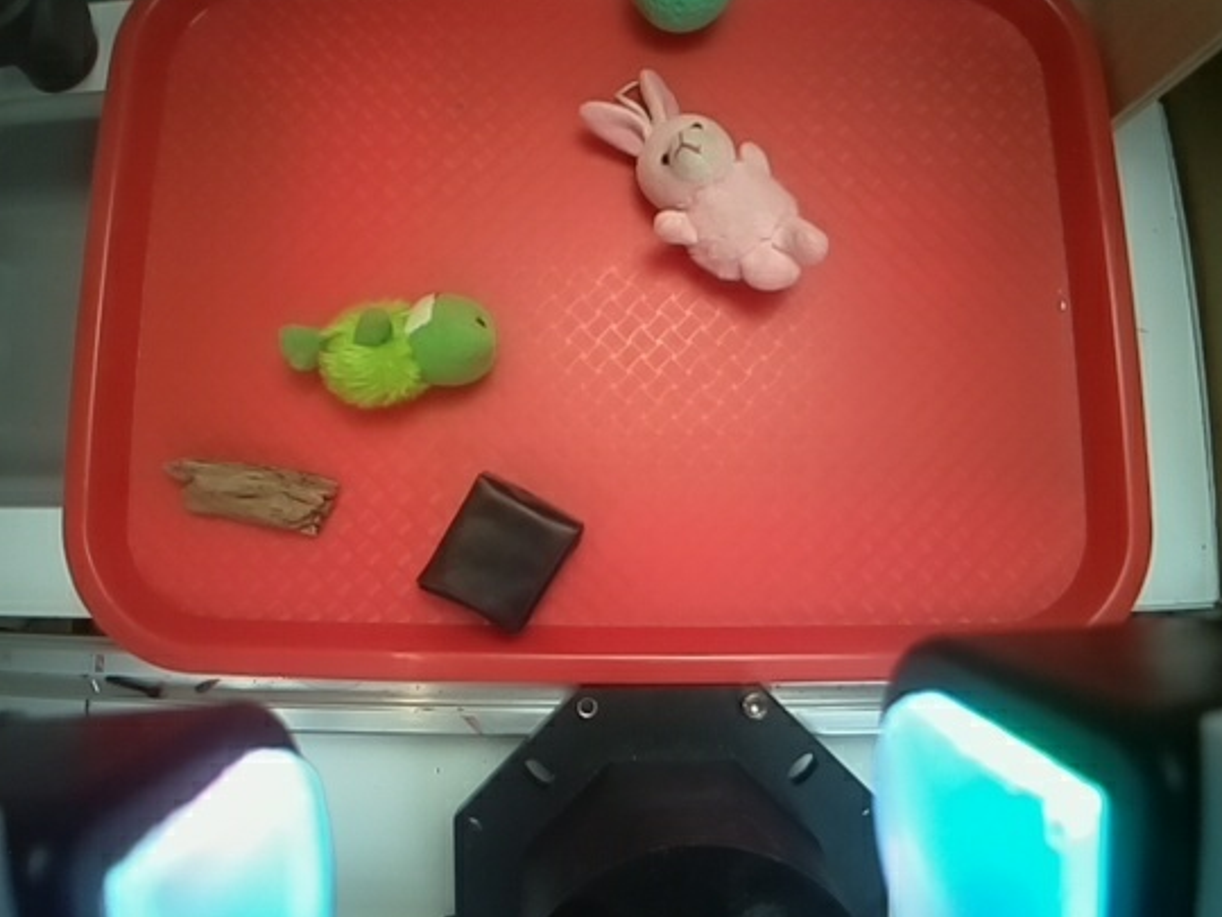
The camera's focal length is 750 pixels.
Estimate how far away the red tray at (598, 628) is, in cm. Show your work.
Physical span ≈ 40.2 cm
Opposite edges: (82, 303), (1130, 303)
Span in the image = 1130 - 82 = 1048 px
Distance = focal length * physical span / span in the image = 750 * 40.2 / 1048 = 28.8 cm
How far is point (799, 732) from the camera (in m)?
0.257
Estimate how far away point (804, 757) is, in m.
0.256
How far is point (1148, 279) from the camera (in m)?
0.293
